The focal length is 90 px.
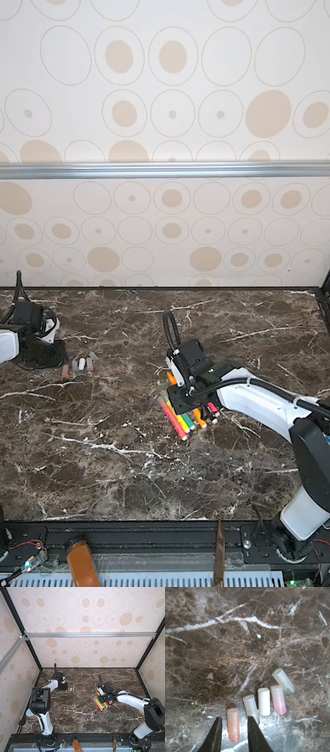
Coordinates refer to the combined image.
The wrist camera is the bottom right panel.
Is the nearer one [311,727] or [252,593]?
[252,593]

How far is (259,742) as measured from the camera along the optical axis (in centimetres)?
6.4

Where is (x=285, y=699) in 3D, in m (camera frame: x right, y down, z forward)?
(0.058, 0.044, 0.154)

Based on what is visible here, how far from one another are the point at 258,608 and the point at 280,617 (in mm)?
36

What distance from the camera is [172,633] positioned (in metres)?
0.094

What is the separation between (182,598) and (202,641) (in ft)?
0.163

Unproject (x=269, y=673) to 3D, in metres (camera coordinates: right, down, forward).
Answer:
(0.030, 0.005, 0.141)

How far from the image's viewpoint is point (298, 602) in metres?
0.151

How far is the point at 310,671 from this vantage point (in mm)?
168

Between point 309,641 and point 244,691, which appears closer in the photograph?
point 244,691

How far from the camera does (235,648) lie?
121 millimetres

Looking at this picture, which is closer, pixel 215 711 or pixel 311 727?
pixel 215 711

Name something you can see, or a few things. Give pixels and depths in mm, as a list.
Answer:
- reddish translucent plastic cap (233, 724): 111 mm

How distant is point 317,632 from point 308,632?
0.061 feet

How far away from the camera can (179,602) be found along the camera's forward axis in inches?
3.75

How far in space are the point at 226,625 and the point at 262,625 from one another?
0.166 ft

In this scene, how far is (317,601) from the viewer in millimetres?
164

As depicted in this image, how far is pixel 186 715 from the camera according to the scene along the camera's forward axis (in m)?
0.104
